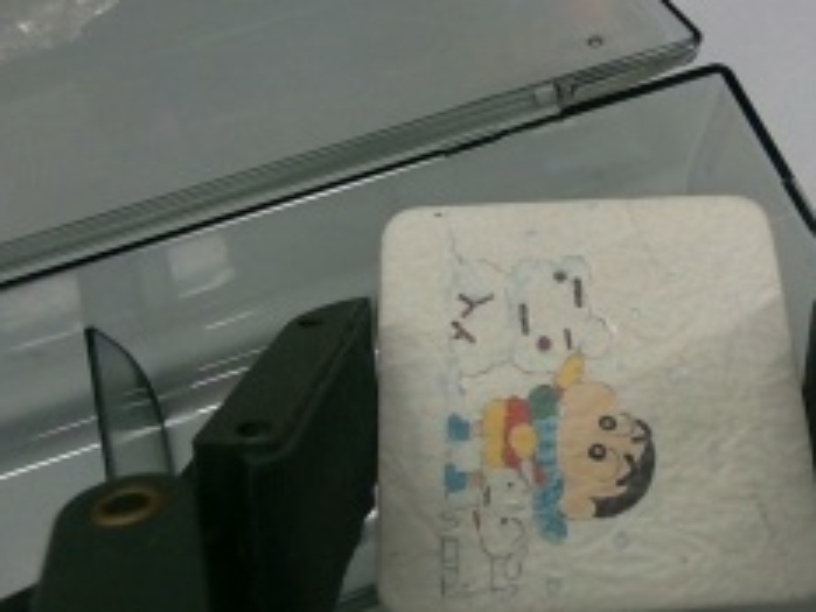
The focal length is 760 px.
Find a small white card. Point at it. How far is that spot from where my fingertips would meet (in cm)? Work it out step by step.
Where the fingertips would meet: at (597, 344), depth ≈ 11.2 cm
Small white card: at (597, 487), depth ≈ 8.4 cm
Forward = object depth - fingertip depth = 8.4 - 11.2 = -2.8 cm
Right of the fingertips ≈ -0.3 cm
Down from the fingertips ≈ 1.4 cm
Distance = √(forward² + right² + down²) = √((-2.8)² + (-0.3)² + 1.4²) = 3.1 cm
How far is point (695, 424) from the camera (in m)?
0.086
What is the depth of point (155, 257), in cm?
12.7
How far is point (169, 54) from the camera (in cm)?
19.0
